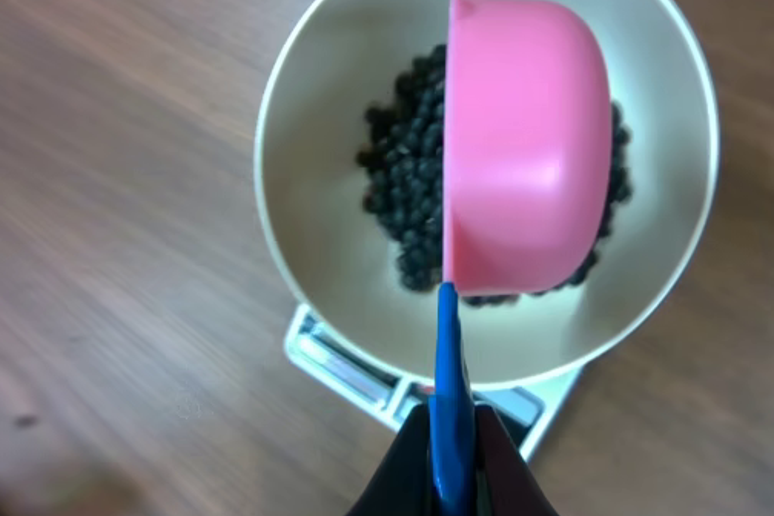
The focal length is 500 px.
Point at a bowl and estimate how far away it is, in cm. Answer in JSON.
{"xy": [373, 23], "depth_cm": 21.1}
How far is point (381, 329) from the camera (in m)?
0.205
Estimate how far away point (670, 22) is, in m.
0.158
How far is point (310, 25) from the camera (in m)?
0.194
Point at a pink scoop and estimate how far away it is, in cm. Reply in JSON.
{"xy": [527, 106], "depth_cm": 11.3}
